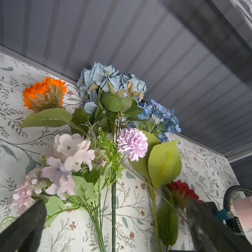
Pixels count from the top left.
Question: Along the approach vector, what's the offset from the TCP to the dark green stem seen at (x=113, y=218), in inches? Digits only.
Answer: 4.0

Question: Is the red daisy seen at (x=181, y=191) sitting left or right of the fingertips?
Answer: right

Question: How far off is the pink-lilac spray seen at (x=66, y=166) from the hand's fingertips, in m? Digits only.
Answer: 0.112

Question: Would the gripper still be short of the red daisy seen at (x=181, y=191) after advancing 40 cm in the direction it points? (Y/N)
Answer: N

